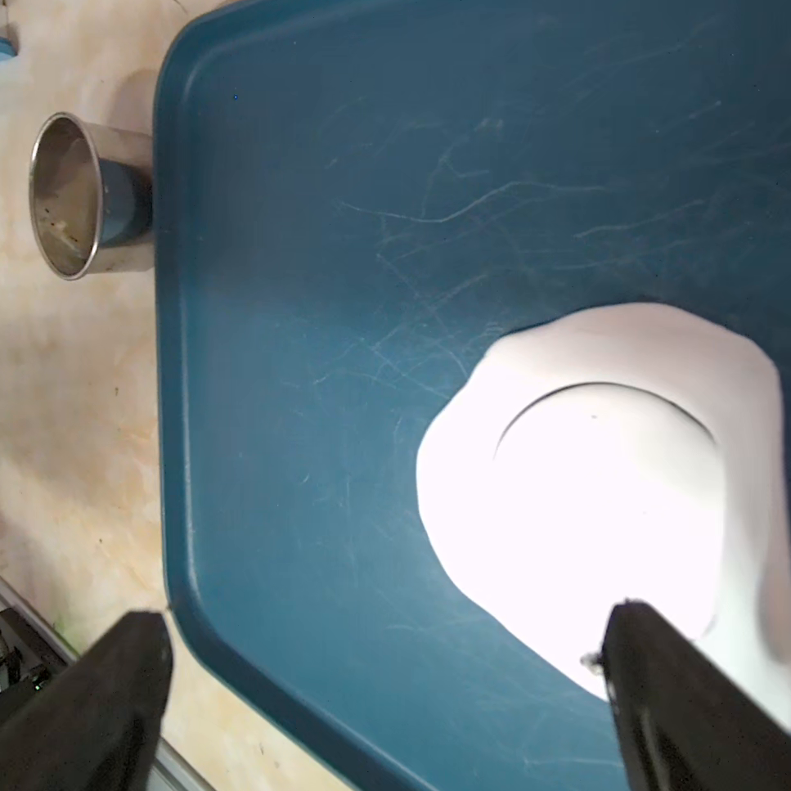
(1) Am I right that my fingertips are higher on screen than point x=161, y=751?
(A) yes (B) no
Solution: A
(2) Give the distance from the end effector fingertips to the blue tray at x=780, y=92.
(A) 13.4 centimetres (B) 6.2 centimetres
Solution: A
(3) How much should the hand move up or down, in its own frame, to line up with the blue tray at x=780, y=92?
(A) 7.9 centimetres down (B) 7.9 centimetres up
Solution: B
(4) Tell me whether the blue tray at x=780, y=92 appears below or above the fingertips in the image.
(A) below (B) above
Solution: B
